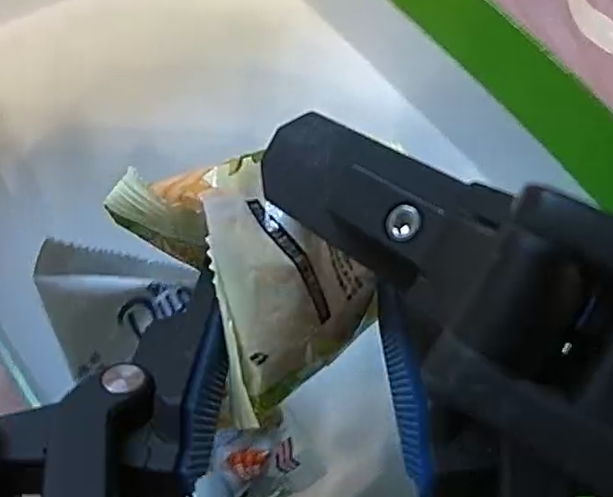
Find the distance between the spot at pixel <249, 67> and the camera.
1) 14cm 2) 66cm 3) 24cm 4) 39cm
3

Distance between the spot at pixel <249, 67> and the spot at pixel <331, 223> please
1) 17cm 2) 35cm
1

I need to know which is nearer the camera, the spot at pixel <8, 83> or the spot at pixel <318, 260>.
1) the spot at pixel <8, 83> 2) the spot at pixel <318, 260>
2

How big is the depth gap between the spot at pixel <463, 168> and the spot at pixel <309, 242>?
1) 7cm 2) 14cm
2

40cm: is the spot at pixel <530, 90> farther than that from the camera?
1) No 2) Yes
1

